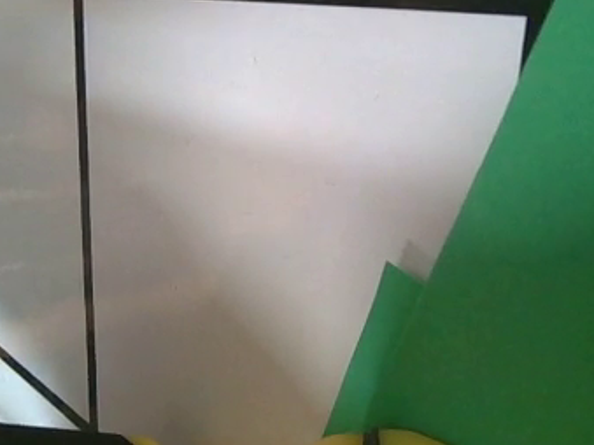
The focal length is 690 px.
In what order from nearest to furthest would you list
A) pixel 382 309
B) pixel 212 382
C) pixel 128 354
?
1. pixel 382 309
2. pixel 212 382
3. pixel 128 354

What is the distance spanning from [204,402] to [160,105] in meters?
0.054

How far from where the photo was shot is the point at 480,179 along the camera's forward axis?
0.239ft

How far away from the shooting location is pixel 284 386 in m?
0.110

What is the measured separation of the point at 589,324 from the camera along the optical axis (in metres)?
0.066

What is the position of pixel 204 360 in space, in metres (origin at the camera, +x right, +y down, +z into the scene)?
(-0.016, 0.025, 0.126)

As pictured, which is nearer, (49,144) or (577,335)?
(577,335)

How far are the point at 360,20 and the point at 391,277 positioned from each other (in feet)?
0.108

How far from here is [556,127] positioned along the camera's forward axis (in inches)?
2.59

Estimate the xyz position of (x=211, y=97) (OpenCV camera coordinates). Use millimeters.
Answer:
(-13, -20, 112)

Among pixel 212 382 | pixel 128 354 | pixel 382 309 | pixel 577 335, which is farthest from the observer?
pixel 128 354

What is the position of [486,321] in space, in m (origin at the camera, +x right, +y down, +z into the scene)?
(0.021, 0.011, 0.076)

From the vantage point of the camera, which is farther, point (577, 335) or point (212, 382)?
point (212, 382)

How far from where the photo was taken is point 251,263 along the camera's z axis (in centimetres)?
11.1

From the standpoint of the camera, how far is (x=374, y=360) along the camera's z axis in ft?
0.303

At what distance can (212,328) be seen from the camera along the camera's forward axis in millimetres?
122

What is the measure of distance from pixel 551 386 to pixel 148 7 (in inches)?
3.56

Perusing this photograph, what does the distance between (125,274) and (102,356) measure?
0.025 meters

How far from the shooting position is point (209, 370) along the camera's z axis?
4.94 inches

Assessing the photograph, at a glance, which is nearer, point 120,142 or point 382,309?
point 382,309

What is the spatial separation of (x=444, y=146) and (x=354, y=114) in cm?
1.5

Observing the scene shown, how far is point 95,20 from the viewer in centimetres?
13.5
